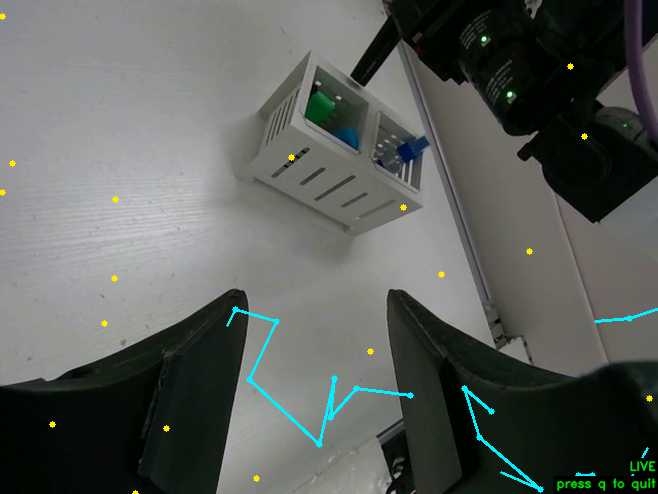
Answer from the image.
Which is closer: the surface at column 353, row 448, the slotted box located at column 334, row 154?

The slotted box located at column 334, row 154.

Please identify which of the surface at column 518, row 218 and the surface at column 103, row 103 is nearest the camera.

The surface at column 103, row 103.

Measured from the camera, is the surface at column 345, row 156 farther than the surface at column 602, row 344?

No.

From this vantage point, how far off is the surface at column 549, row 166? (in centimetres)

Approx. 29 centimeters.

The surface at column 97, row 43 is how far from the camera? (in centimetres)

Approx. 42 centimeters.

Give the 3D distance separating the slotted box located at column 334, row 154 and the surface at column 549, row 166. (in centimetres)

Approx. 20 centimeters.

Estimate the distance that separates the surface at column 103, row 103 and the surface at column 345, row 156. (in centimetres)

Approx. 26 centimeters.

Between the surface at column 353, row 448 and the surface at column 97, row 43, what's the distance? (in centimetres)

Approx. 54 centimeters.

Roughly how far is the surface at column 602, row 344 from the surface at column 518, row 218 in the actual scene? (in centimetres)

Approx. 25 centimeters.

